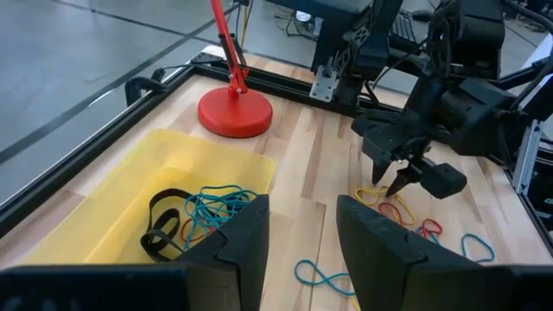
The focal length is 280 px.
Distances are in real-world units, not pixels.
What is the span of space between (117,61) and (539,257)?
2.958 metres

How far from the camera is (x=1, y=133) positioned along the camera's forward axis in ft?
5.405

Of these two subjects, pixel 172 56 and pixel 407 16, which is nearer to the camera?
pixel 407 16

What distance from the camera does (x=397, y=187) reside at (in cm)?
44.2

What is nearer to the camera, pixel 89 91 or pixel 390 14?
pixel 390 14

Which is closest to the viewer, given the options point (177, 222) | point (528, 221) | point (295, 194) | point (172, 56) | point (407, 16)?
point (177, 222)

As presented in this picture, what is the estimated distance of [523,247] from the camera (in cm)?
44.0

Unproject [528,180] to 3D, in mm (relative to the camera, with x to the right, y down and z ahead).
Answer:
(491, 43, 544)

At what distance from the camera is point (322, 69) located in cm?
74.4

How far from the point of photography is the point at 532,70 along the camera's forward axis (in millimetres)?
506

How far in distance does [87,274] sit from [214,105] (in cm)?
52.9

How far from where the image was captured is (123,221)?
357mm

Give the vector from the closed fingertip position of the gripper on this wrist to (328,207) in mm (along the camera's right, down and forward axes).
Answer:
(67, 58, 324)

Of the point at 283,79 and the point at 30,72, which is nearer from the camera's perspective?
the point at 283,79

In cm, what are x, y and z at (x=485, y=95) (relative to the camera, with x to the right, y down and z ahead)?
(23.0, -7.0, 30.9)

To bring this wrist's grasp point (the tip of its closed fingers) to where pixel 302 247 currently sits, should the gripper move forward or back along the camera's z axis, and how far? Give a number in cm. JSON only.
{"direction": "forward", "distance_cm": 26.6}

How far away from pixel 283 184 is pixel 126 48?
9.548 ft

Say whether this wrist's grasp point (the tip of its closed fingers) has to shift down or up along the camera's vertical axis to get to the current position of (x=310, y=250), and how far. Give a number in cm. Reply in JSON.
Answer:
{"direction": "down", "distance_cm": 10.5}

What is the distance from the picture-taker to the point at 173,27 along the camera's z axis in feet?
10.685

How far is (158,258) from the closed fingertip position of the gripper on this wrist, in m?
0.269

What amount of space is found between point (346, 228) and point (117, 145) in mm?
460

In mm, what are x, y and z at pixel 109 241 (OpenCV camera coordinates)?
(-205, 100, 335)

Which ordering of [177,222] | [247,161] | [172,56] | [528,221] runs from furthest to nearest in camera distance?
[172,56] → [528,221] → [247,161] → [177,222]

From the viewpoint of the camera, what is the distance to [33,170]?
149.5cm

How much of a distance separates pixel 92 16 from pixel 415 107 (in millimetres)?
3849

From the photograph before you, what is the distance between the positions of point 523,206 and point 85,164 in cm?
75.1

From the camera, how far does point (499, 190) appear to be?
21.14 inches
